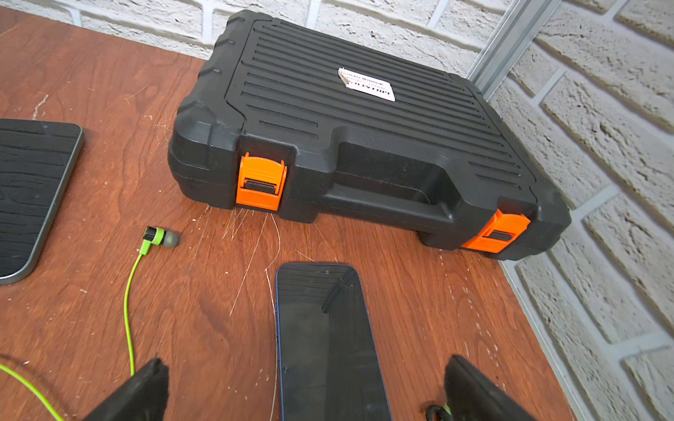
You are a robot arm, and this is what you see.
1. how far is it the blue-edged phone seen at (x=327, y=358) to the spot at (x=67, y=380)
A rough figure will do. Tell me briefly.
The distance is about 15 cm.
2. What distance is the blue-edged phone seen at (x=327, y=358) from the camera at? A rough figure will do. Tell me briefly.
It's 19 cm away.
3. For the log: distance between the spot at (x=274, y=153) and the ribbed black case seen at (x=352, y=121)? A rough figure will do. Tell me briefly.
roughly 8 cm
